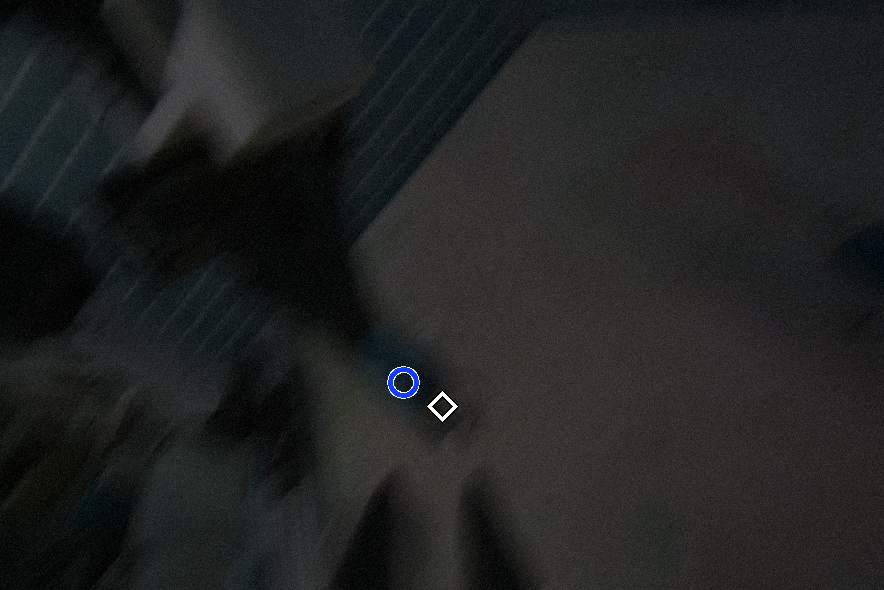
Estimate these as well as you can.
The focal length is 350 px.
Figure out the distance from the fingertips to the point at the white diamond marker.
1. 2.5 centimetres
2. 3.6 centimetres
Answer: 1
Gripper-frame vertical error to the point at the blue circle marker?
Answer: 1.4 centimetres up.
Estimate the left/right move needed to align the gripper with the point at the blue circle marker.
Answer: 0.5 centimetres to the left.
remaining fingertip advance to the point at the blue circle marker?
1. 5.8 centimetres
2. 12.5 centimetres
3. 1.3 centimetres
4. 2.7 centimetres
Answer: 4
